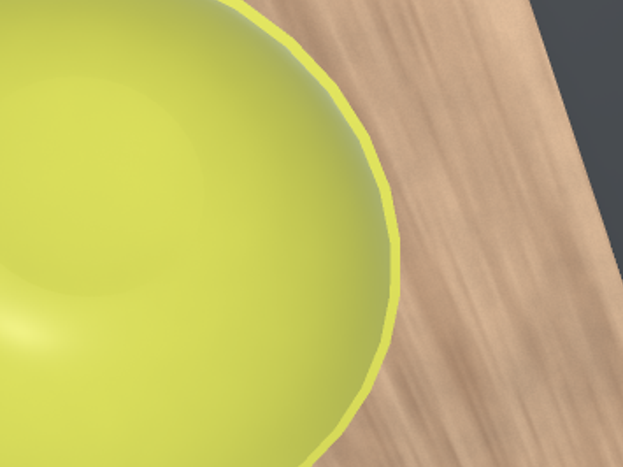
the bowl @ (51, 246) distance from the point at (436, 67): 14.1 cm
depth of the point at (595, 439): 47.7 cm
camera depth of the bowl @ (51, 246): 42.4 cm
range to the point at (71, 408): 43.0 cm
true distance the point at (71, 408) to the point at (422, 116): 15.5 cm
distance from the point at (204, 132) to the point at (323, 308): 6.9 cm
